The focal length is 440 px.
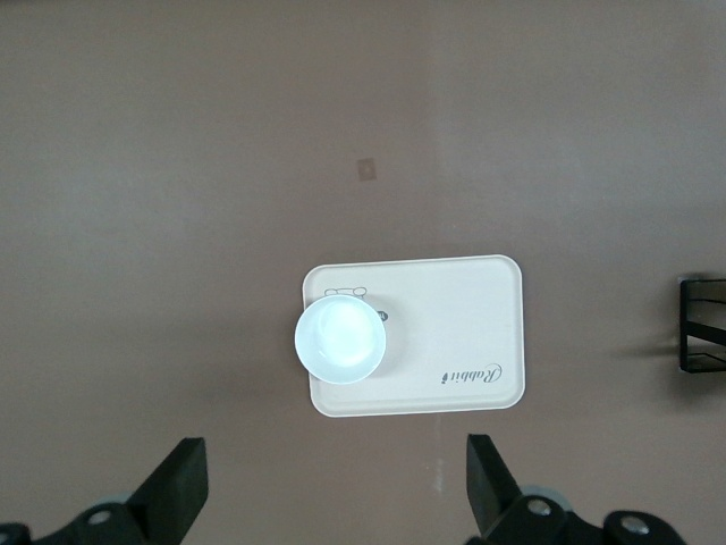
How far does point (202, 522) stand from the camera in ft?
2.17

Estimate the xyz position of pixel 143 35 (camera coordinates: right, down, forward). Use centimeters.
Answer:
(-30.9, -33.5, 60.3)

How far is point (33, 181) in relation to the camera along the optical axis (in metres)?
0.62

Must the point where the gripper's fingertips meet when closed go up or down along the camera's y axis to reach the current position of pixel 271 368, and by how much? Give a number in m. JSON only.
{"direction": "down", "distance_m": 0.070}

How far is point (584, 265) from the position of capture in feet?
2.02

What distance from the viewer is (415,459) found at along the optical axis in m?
0.64

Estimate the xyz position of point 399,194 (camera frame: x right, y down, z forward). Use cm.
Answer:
(4.6, -11.5, 61.3)

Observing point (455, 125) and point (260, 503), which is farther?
point (260, 503)

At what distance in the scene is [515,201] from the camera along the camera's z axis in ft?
2.00

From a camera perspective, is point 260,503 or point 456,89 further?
point 260,503

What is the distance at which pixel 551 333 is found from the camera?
624 millimetres

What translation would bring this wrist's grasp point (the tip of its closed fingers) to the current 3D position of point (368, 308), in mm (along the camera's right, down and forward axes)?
(12, -22, 412)

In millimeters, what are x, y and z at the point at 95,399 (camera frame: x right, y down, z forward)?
(-403, 181, 650)

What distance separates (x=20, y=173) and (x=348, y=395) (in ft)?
1.86

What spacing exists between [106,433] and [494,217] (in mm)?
652

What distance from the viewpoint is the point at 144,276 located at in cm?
63.3

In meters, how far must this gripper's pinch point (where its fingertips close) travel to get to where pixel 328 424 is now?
0.51

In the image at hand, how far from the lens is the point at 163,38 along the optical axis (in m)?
0.60

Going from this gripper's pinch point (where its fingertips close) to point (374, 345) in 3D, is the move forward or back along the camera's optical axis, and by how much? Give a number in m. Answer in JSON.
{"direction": "forward", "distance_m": 0.431}

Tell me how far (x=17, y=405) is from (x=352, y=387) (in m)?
0.50

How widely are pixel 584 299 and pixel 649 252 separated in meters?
0.11

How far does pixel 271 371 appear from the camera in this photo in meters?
0.64

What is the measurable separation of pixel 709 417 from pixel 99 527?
2.556 ft

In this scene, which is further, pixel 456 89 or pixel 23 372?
pixel 23 372

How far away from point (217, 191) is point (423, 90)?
31.9cm
